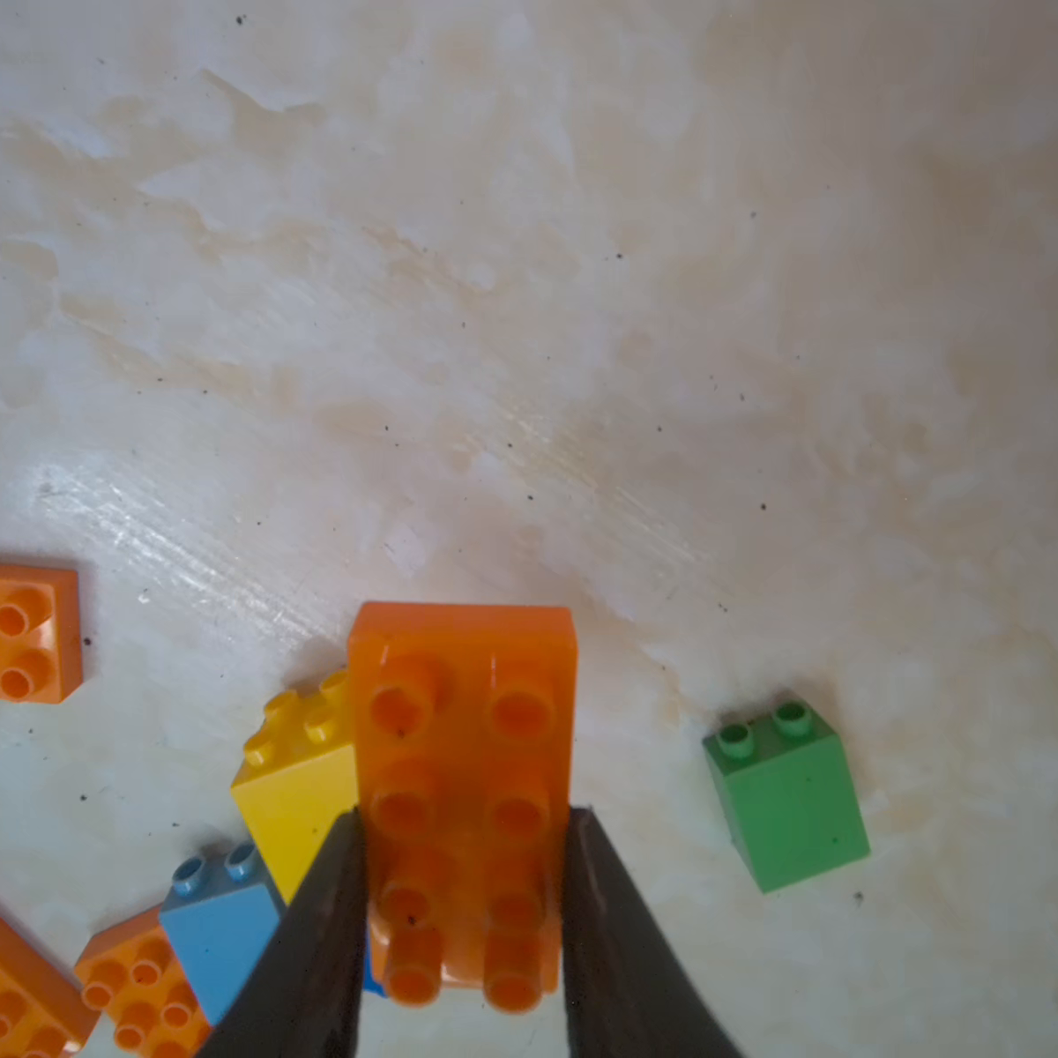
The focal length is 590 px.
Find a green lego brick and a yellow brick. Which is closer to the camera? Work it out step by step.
Green lego brick: pixel (779, 758), depth ≈ 15.8 cm
Yellow brick: pixel (297, 787), depth ≈ 13.7 cm
Depths: 13.7 < 15.8
Answer: yellow brick
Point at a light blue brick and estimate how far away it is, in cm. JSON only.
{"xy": [220, 912], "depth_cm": 16.3}
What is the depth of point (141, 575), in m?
0.16
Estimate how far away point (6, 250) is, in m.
0.14
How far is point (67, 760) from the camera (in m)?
0.17
